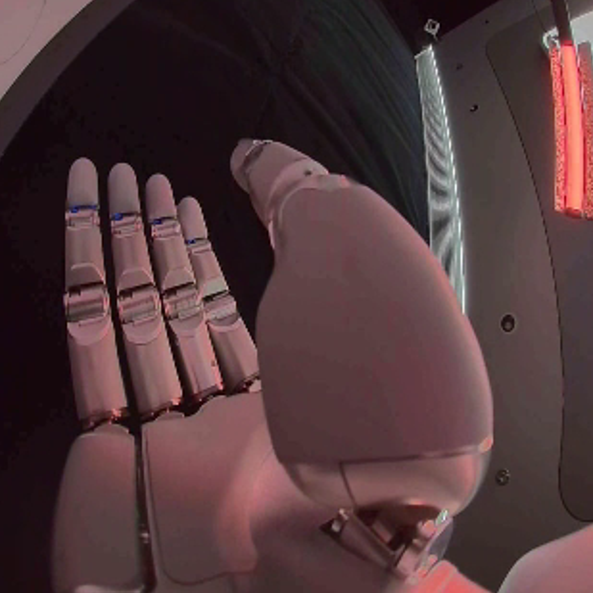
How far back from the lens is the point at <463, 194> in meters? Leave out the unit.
1.68
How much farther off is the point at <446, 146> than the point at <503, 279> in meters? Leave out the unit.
0.51
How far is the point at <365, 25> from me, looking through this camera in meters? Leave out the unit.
1.32
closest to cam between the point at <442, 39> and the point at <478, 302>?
point at <478, 302>
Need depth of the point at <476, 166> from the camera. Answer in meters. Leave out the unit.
1.61
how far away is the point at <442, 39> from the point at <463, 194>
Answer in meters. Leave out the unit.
1.72
